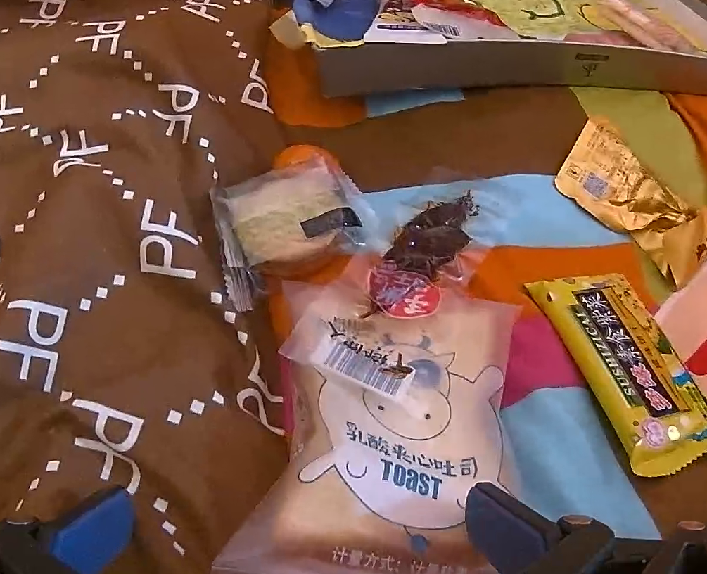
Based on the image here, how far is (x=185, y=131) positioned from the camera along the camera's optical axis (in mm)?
249

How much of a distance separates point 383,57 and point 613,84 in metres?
0.151

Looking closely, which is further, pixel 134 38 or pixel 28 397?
pixel 134 38

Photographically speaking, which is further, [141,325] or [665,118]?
[665,118]

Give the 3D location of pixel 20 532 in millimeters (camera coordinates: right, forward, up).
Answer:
(-62, 75, -44)

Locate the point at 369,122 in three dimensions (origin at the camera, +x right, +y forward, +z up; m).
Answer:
(0.011, 0.313, 0.101)

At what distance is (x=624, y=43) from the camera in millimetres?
300

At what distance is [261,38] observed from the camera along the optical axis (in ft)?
1.002

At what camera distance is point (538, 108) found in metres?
0.291

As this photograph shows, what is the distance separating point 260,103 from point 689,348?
263mm

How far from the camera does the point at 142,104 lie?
0.242 m

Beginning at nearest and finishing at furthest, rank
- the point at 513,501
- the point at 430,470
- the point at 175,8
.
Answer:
the point at 513,501
the point at 430,470
the point at 175,8

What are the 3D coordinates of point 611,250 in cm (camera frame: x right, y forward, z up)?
(13.4, 25.0, 2.2)

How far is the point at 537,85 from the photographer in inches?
11.80

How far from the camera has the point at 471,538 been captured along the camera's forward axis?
12.2 cm

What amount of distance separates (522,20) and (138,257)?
1.110 ft

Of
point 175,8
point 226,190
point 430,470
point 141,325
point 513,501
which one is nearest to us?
point 513,501

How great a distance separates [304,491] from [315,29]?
26.4 centimetres

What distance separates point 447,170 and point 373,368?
0.451 ft

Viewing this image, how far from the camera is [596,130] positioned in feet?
0.859

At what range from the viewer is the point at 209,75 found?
0.274m

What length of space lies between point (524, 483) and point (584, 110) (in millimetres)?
226
